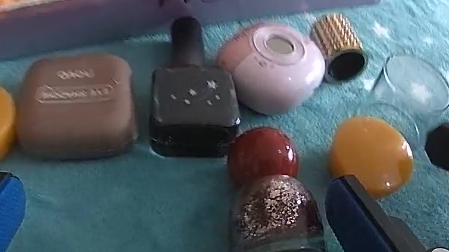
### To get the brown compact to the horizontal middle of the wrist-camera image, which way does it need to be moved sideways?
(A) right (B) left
(A) right

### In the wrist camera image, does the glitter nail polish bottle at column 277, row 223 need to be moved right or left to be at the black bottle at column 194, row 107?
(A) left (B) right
(A) left

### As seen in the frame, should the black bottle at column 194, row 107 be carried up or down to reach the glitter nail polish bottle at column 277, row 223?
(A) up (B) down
(B) down

